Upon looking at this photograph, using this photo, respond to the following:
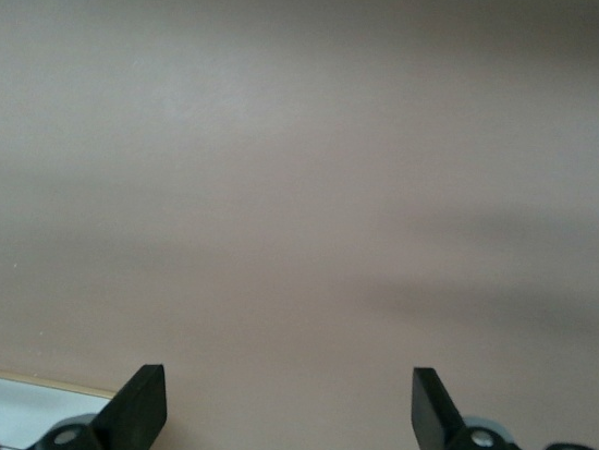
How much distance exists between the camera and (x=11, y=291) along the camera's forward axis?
543 mm

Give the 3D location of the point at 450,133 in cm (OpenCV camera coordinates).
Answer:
(15.5, -9.4, 42.4)

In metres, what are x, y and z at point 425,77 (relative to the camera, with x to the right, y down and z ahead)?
(0.128, -0.149, 0.419)

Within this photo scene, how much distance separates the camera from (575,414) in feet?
1.490

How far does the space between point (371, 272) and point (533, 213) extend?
0.180 meters

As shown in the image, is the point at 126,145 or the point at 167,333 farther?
the point at 167,333

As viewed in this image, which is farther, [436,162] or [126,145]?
[126,145]

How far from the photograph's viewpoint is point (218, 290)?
0.496 metres

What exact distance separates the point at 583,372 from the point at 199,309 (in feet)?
1.435

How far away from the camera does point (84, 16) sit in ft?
1.524

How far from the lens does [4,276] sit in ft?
1.775

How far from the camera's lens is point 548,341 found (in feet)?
1.459

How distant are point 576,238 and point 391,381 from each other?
0.255 m

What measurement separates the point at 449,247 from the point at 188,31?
14.18 inches

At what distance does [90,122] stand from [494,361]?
527 mm

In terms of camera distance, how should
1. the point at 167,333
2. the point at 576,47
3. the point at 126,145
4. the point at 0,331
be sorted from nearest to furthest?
1. the point at 576,47
2. the point at 126,145
3. the point at 167,333
4. the point at 0,331

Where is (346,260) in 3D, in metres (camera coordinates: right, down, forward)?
(0.053, 0.040, 0.465)

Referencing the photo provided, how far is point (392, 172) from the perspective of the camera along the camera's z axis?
1.444 feet

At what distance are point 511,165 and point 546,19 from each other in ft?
0.468

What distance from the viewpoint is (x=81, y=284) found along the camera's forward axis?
52.5 cm

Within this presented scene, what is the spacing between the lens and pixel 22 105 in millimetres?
495

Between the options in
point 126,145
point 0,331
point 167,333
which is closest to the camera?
point 126,145

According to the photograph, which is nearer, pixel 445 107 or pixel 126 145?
pixel 445 107
